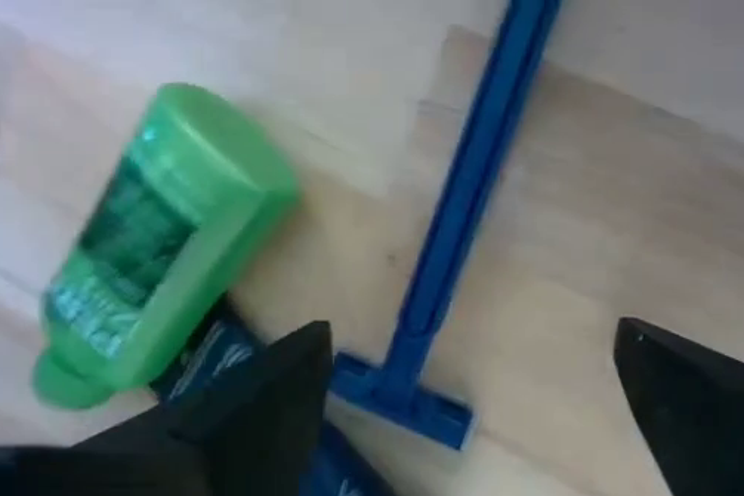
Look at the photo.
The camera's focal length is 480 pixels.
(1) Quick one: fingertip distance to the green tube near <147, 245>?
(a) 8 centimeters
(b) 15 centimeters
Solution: a
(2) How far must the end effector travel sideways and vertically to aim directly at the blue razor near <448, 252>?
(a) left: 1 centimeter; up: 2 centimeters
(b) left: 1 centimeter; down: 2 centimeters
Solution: a
